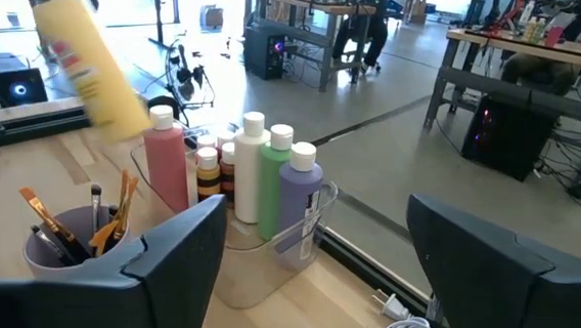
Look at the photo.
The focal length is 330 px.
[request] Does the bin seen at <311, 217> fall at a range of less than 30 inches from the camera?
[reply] Yes
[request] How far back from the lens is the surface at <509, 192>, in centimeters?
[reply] 217.2 centimeters
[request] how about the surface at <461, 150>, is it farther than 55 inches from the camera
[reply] Yes
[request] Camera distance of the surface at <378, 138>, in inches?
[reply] 102.9 inches
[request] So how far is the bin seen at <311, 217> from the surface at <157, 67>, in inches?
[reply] 138.4 inches
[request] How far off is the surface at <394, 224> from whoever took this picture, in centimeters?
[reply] 177.2 centimeters
